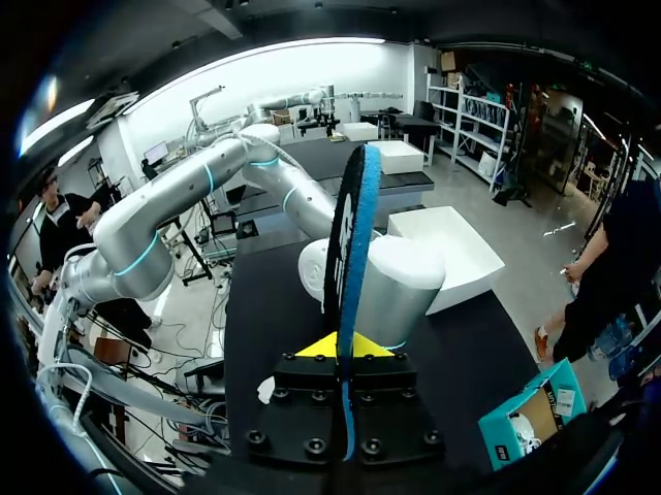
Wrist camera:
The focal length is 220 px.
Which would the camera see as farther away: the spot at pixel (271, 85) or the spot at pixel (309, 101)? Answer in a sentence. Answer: Seen from the camera, of the spot at pixel (271, 85) and the spot at pixel (309, 101) the further one is the spot at pixel (271, 85).
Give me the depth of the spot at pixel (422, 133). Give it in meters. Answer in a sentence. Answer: The image puts the spot at pixel (422, 133) at a depth of 2.93 m.
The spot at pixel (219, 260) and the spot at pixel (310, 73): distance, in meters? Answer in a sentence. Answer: distance from the spot at pixel (219, 260) to the spot at pixel (310, 73) is roughly 3.73 m
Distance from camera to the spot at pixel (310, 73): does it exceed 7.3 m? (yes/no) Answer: No.
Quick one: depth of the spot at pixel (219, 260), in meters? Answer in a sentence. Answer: The camera is separated from the spot at pixel (219, 260) by 1.91 m.
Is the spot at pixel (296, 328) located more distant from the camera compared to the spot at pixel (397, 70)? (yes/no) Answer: No.
